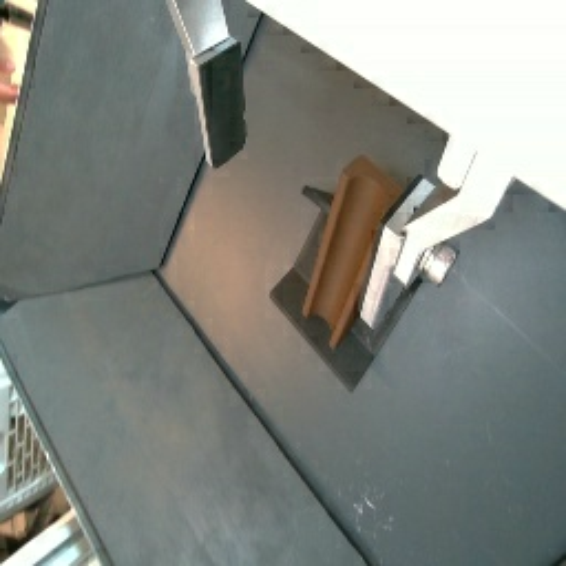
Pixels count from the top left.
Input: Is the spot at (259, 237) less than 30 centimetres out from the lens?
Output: nope
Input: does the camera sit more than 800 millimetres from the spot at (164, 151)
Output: nope
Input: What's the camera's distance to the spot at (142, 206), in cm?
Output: 46.8
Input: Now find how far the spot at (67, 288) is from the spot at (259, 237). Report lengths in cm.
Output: 29.7
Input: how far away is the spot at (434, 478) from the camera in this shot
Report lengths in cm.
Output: 35.3
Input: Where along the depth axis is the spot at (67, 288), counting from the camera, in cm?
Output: 50.0
